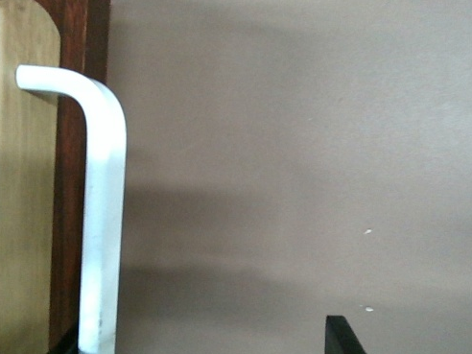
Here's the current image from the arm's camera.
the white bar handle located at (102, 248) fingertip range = 7 cm
